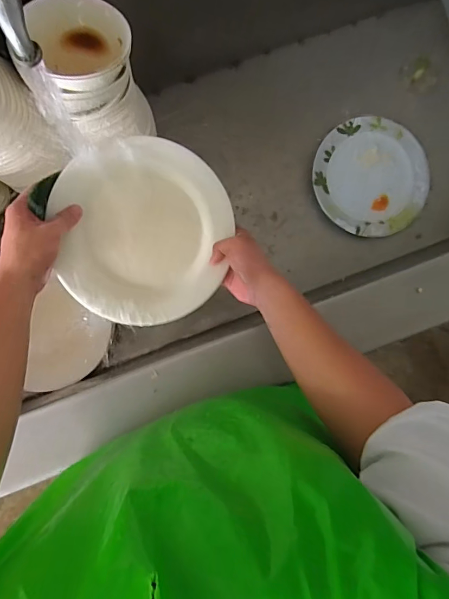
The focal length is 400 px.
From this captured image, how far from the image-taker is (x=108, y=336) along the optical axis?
0.751 meters

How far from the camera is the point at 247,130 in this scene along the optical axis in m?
0.816

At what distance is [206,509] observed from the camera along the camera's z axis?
0.812 ft

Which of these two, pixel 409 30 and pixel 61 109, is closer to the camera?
pixel 61 109

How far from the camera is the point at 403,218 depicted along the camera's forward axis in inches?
32.02

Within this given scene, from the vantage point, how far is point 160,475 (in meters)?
0.294

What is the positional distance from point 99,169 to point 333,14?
23.92 inches

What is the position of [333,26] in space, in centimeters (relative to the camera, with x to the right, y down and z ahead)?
(21.7, -54.5, 80.5)

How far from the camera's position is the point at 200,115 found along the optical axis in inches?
31.71

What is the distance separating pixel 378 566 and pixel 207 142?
0.762 m

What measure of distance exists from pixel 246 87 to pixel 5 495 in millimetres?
828

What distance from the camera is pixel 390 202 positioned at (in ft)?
2.678

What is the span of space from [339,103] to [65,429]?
77.1cm

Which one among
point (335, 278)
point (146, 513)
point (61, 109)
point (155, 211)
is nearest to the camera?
point (146, 513)

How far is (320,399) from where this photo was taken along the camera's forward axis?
439 millimetres

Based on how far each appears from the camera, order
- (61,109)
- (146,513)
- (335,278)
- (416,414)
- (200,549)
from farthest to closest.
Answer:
(335,278), (61,109), (416,414), (146,513), (200,549)

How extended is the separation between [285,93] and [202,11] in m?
0.215

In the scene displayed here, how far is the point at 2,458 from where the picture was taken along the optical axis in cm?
40.2

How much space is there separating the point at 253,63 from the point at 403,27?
0.316 m

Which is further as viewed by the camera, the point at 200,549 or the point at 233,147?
the point at 233,147

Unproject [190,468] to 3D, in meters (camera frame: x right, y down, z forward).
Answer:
(-0.026, 0.127, 0.302)

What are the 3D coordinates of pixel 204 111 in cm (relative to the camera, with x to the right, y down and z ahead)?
(-4.0, -37.7, 80.8)

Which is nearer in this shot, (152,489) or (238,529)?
(238,529)
